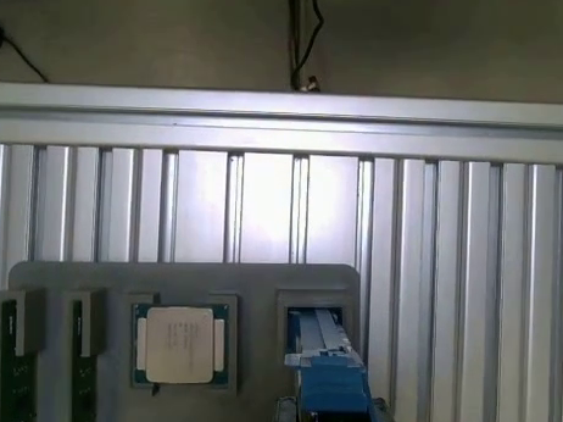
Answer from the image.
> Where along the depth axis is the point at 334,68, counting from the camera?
Approximately 44.6 inches.
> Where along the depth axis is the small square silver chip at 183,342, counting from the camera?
Approximately 10.4 inches.
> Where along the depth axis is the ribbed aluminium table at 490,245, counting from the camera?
Approximately 11.4 inches.
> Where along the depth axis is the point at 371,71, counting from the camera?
Approximately 44.5 inches.
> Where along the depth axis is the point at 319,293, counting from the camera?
Approximately 10.6 inches.
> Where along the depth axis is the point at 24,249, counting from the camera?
Approximately 11.4 inches.
